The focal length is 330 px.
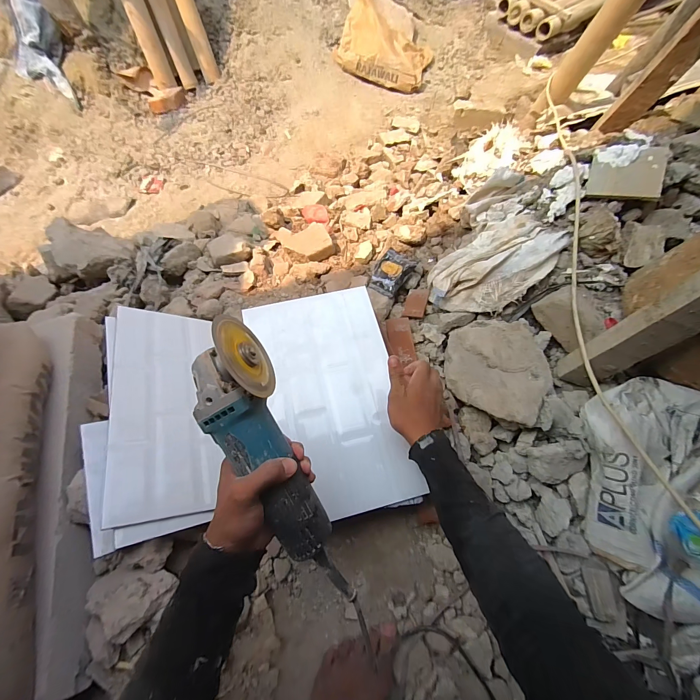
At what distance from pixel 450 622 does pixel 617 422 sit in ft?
1.382

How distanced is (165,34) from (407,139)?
1.092 meters

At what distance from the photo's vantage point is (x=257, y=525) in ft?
1.094

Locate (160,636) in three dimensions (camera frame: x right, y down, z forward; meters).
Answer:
(-0.171, 0.259, 0.296)

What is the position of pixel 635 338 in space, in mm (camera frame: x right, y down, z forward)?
(424, -17, 485)

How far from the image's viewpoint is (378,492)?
52.0 centimetres

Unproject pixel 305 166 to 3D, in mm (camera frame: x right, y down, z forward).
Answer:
(-159, -650, 1156)

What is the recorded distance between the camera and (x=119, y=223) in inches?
43.01

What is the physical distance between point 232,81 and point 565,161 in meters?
1.357

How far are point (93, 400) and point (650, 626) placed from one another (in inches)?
39.33

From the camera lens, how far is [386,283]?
2.555 ft

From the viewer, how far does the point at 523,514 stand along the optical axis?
22.62 inches

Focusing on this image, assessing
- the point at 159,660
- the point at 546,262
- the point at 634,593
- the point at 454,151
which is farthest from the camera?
the point at 454,151

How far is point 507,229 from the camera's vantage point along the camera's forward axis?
66.9cm

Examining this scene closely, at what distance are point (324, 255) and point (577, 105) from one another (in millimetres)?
938

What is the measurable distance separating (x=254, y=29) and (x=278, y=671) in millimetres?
2068

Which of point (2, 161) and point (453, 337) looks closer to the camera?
point (453, 337)

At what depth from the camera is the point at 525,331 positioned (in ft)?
2.059

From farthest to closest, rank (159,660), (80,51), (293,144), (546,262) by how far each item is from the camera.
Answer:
1. (80,51)
2. (293,144)
3. (546,262)
4. (159,660)

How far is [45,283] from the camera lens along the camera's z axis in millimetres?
915

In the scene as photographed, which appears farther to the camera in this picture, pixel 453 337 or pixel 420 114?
pixel 420 114

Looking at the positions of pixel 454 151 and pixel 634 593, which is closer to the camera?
pixel 634 593

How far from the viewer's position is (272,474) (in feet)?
1.072
